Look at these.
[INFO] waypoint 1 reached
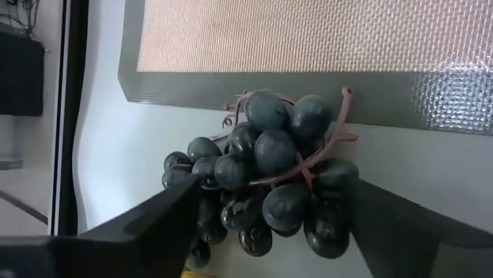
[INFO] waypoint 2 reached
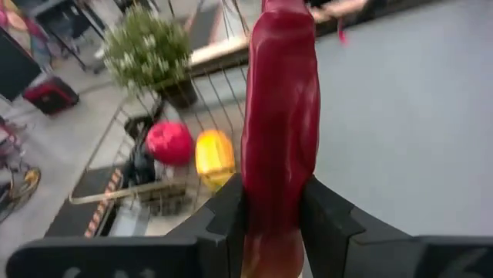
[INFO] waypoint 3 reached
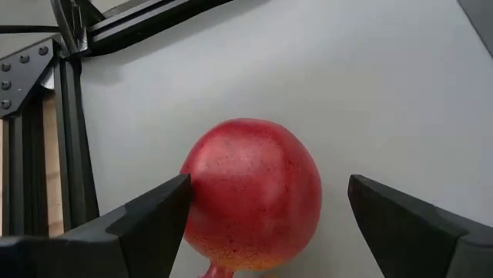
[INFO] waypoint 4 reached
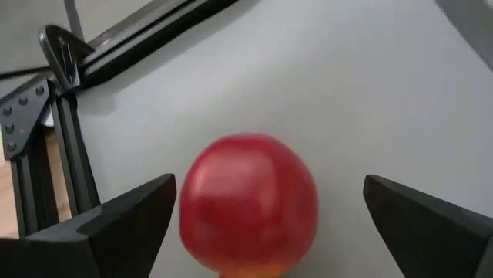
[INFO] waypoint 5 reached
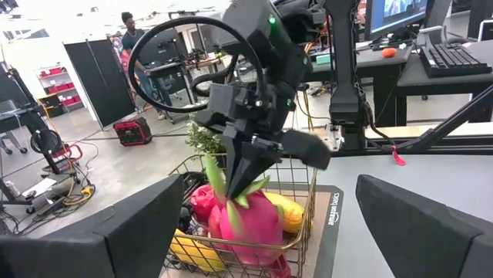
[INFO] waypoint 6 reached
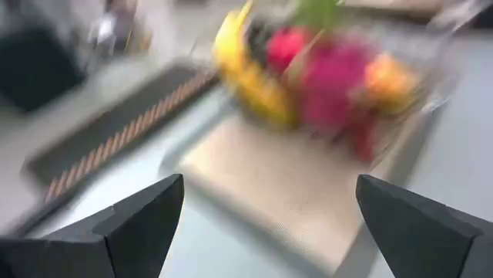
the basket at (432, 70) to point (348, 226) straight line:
34 centimeters
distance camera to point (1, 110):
189 centimeters
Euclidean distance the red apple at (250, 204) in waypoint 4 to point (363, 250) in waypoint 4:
9 centimeters
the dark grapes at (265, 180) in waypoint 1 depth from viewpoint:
11 centimeters
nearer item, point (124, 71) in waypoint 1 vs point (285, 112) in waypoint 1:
Point (285, 112) in waypoint 1
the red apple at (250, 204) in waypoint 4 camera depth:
11 centimeters
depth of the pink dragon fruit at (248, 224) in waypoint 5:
32 centimeters
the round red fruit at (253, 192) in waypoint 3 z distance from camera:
10 centimeters
